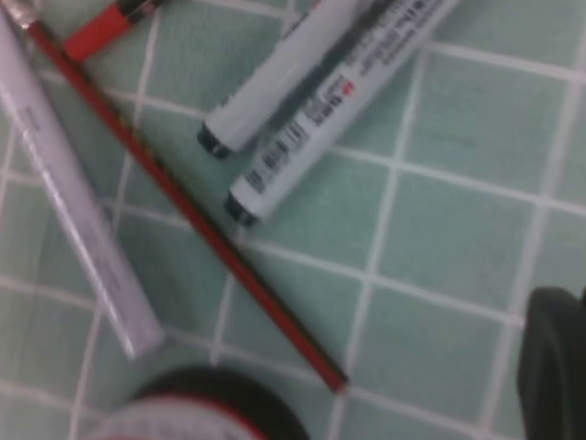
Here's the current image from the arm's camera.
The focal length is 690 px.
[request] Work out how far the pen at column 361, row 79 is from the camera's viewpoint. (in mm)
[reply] About 230 millimetres from the camera.
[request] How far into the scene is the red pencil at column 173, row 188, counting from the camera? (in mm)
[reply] 249 millimetres from the camera.
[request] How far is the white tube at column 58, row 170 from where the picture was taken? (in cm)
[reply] The white tube at column 58, row 170 sits about 24.8 centimetres away.
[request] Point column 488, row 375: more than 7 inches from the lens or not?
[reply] Yep.
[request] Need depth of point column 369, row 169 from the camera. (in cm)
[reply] Estimated at 24.2 centimetres.
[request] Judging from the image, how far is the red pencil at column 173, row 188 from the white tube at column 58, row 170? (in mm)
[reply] Around 41 millimetres.
